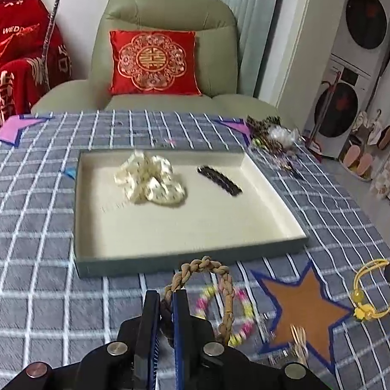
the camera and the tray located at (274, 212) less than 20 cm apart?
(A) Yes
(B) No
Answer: (B) No
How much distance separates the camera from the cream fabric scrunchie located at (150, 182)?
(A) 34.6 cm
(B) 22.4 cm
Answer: (A) 34.6 cm
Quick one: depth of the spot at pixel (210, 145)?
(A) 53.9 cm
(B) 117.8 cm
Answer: (A) 53.9 cm
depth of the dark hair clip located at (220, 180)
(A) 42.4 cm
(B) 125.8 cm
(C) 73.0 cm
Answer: (A) 42.4 cm
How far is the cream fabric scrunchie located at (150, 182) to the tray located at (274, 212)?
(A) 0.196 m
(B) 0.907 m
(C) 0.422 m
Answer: (A) 0.196 m
